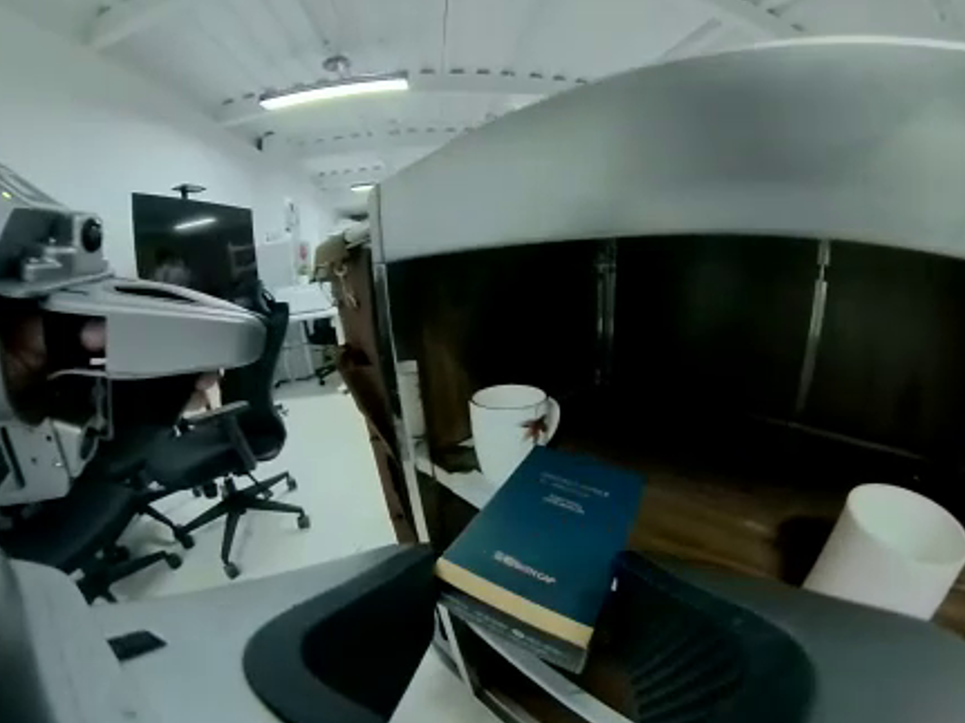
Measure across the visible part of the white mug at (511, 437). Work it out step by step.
Real size ≈ 7.3 cm
Endpoints: (473, 437), (549, 437)
Apparent size = 549 − 473 = 76 px
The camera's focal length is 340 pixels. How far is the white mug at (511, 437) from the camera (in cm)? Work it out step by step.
Distance = focal length × real size / apparent size = 340 × 7.3 / 76 = 32.7 cm
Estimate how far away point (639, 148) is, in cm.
12.4
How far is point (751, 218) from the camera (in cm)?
10.6
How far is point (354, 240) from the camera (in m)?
0.355
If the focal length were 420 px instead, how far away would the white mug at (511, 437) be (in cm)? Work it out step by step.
Distance = focal length × real size / apparent size = 420 × 7.3 / 76 = 40.3 cm
